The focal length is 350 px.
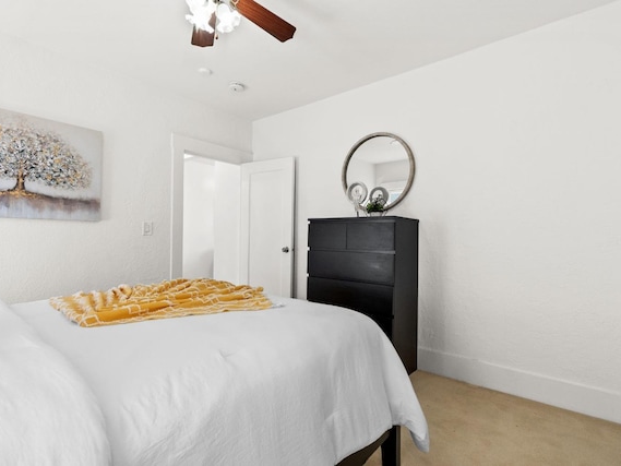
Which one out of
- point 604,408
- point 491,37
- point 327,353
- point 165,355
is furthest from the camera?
point 491,37

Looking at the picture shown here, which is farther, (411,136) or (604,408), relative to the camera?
(411,136)

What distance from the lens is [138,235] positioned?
10.4ft

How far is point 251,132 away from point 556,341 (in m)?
3.55

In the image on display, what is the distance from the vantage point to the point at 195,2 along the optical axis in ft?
5.39

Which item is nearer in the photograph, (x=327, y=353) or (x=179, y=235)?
(x=327, y=353)

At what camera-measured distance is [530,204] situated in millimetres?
2379

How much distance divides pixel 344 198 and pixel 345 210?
12 cm

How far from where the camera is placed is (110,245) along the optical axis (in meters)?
2.99

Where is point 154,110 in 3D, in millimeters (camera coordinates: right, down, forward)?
(-1441, -1130, 3293)

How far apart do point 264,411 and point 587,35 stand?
281 centimetres

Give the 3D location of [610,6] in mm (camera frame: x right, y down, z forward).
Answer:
(1816, -1372, 2113)

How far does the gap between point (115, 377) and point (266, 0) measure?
6.98ft

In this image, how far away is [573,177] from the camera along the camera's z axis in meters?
2.22

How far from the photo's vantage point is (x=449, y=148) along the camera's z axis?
275cm

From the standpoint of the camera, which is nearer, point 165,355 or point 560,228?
point 165,355

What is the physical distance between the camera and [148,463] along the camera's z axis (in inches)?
29.2

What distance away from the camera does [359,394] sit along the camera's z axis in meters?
1.31

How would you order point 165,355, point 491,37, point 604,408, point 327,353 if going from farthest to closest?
point 491,37, point 604,408, point 327,353, point 165,355

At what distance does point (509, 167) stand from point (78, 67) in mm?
3359

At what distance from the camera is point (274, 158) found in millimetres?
3969

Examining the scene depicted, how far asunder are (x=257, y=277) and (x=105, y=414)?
129 inches

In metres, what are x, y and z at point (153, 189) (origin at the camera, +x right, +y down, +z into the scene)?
(-1.45, -0.40, 3.28)
